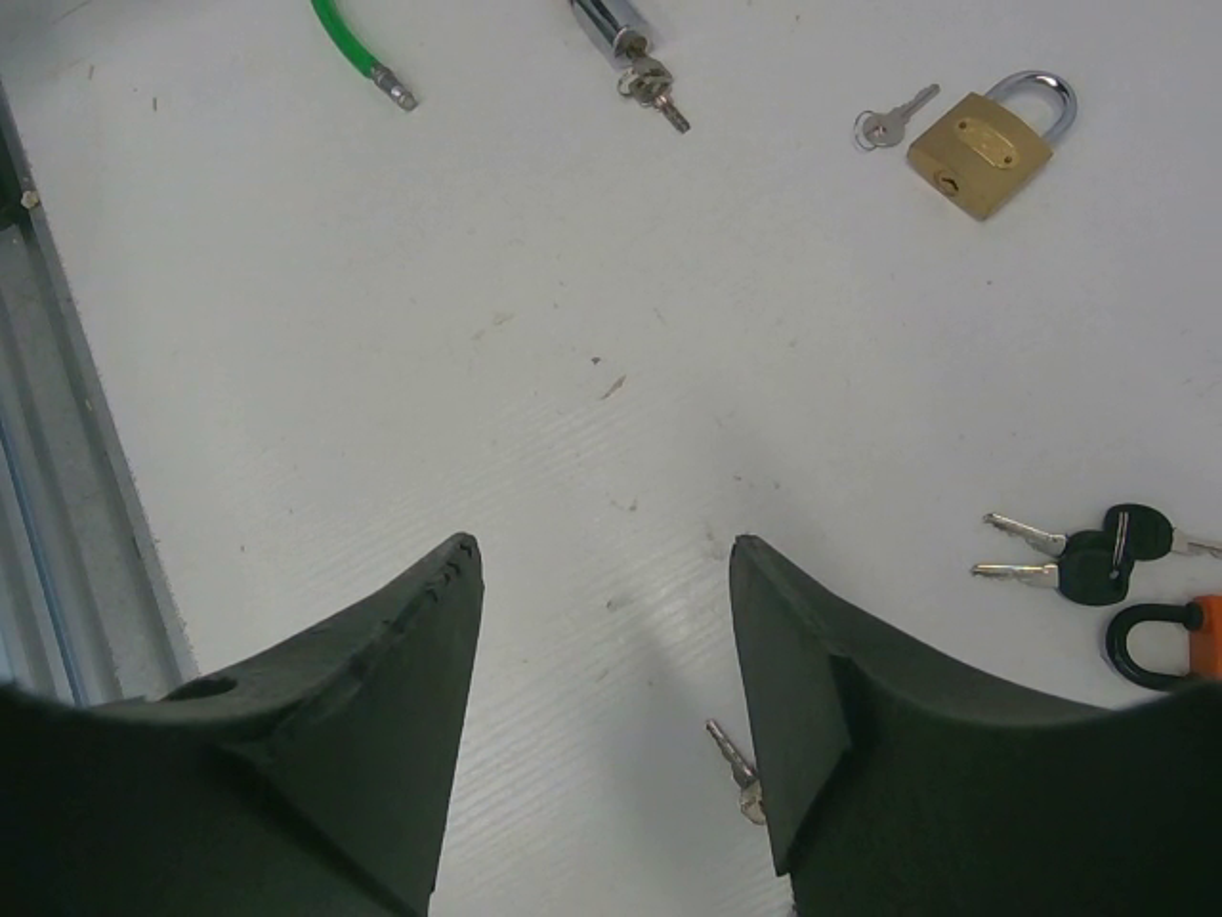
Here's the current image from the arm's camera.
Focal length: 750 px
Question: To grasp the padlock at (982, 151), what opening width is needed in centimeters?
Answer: about 4.8 centimetres

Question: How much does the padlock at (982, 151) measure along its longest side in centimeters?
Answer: about 7.8 centimetres

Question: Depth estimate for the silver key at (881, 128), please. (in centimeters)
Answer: about 35.3 centimetres

